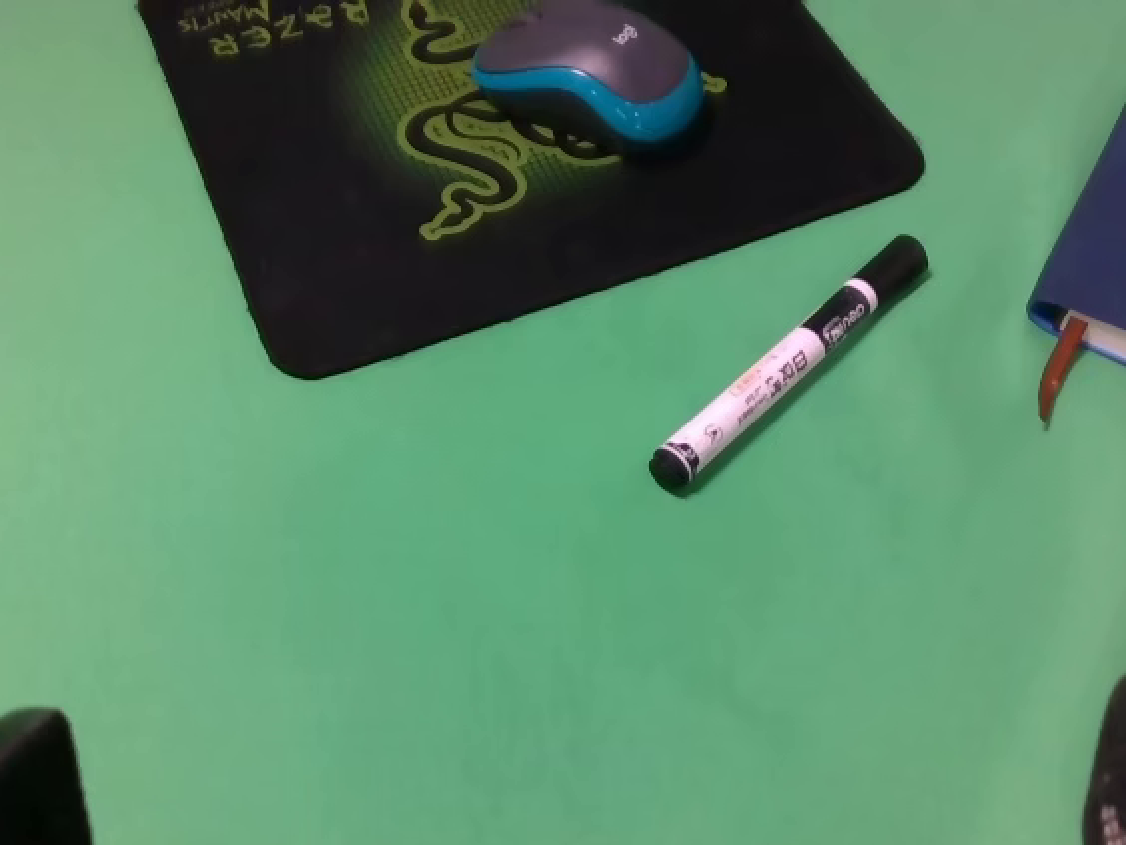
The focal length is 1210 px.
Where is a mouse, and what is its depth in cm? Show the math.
Pixel: (581, 68)
Endpoints: (489, 37), (702, 105)
Size in the image = √((702 - 489)² + (105 - 37)²) = 224 px
Real size ≈ 9.3 cm
Depth = focal length · real size / size in the image = 1210 · 9.3 / 224 = 50.2 cm
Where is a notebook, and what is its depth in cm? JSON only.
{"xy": [1101, 280], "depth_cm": 45.0}
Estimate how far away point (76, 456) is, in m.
0.423
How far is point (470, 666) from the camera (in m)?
0.382
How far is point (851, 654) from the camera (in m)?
0.386
